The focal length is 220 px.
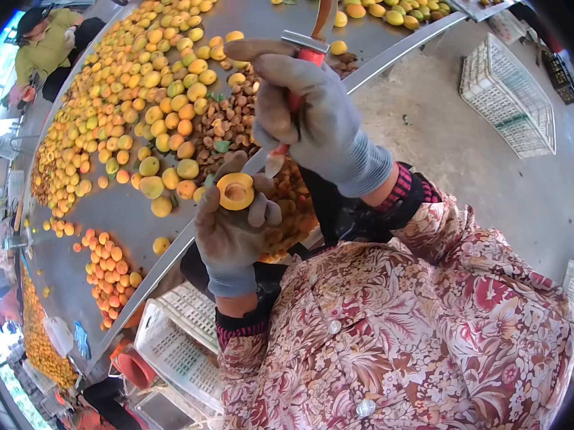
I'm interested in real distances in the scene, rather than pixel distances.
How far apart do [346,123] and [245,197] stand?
14.0cm

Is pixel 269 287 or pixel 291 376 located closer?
pixel 291 376

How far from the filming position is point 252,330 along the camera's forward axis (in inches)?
10.28

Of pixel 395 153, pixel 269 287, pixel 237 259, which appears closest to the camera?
pixel 237 259

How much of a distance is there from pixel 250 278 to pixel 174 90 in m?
0.424

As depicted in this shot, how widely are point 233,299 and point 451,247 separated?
0.861ft

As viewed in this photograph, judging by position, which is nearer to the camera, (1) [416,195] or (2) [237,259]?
(1) [416,195]

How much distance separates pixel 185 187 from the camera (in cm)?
38.3

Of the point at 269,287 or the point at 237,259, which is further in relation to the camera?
the point at 269,287

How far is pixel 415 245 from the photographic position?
0.211 metres

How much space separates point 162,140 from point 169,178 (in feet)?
0.297

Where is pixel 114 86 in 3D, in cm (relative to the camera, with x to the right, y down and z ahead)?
(-46.5, -36.8, 38.7)

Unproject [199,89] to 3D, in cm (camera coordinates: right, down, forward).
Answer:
(-17.7, -26.5, 38.0)

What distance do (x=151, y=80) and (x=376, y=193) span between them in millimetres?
546

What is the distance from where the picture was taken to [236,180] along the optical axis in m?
0.238

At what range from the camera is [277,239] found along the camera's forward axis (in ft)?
1.895

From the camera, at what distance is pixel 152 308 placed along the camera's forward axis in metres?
0.652

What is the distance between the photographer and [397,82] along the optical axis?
2.311 feet

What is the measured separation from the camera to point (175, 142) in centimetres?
39.8

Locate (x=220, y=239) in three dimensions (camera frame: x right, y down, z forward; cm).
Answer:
(-7.5, 2.7, 24.0)

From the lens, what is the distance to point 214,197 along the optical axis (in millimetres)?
227

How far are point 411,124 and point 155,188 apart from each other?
2.847 feet

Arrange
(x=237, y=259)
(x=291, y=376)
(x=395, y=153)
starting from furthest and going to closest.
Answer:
(x=395, y=153), (x=237, y=259), (x=291, y=376)
